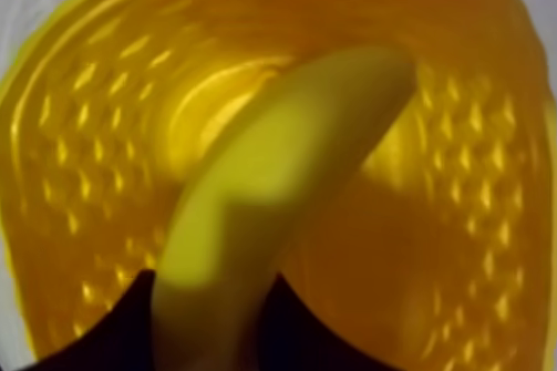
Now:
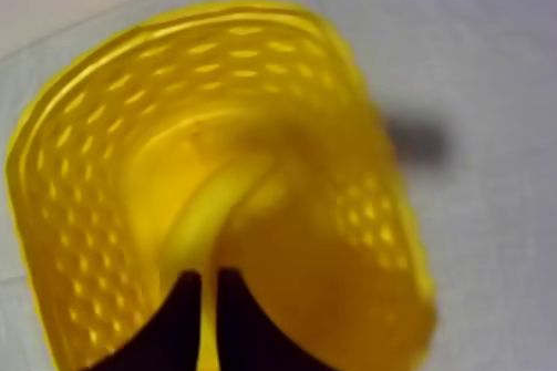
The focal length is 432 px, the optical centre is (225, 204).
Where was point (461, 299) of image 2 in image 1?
hidden
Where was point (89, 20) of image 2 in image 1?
out of view
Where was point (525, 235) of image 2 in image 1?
out of view
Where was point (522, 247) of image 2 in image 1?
out of view
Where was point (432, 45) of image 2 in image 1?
out of view
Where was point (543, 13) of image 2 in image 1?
out of view
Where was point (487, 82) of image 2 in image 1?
out of view
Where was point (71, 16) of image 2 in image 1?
out of view
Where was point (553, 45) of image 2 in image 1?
out of view
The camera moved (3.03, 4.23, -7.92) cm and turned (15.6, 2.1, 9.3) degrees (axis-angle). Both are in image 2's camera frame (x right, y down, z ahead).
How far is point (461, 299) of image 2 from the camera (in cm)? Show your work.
Same point in image 1: hidden, so can't triangulate
Depth ≈ 25.9 cm
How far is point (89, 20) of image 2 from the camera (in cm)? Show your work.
Same point in image 1: out of view, so can't triangulate
Depth ≈ 33.2 cm
